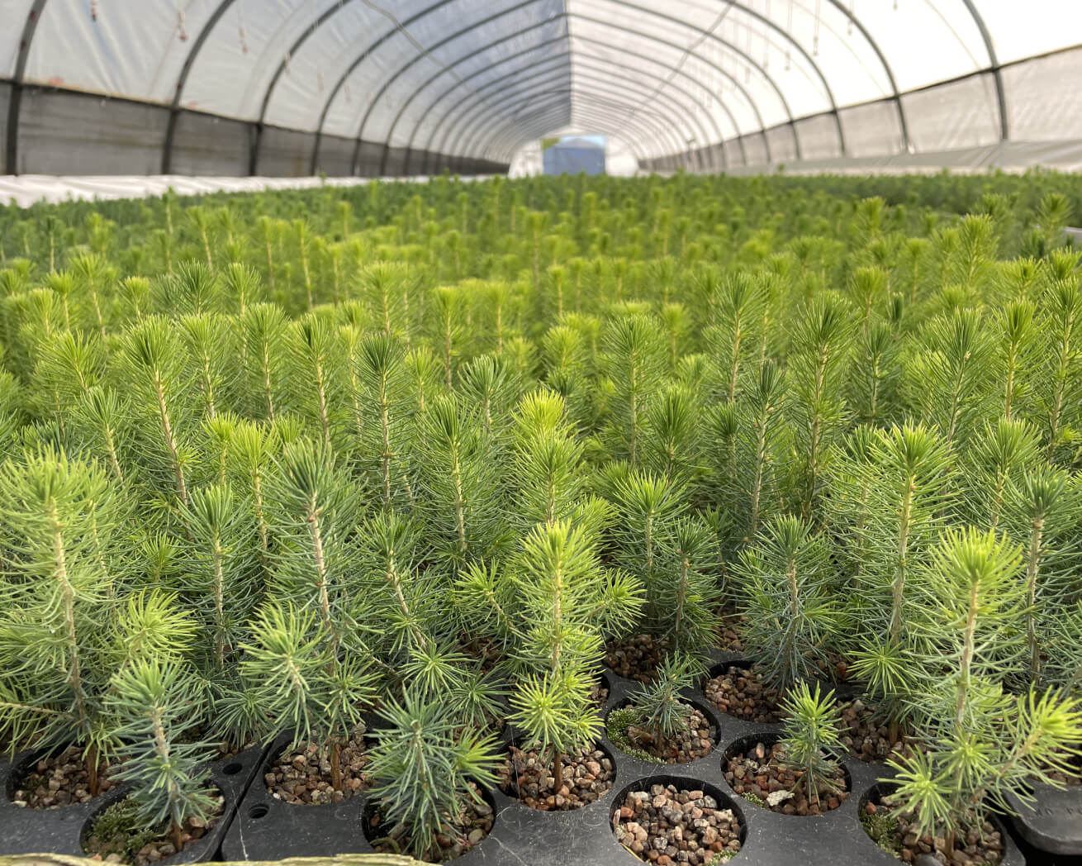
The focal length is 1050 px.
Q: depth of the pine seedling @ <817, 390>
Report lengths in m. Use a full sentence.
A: The pine seedling @ <817, 390> lies at roughly 0.391 meters from the camera.
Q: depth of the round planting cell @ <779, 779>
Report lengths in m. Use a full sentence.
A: The round planting cell @ <779, 779> lies at roughly 0.371 meters from the camera.
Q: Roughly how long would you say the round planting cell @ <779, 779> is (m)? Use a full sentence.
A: The physical length of the round planting cell @ <779, 779> comes to roughly 0.046 meters.
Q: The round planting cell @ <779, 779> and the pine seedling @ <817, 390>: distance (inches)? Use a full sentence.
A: The direct distance between the round planting cell @ <779, 779> and the pine seedling @ <817, 390> works out to 5.6 inches.
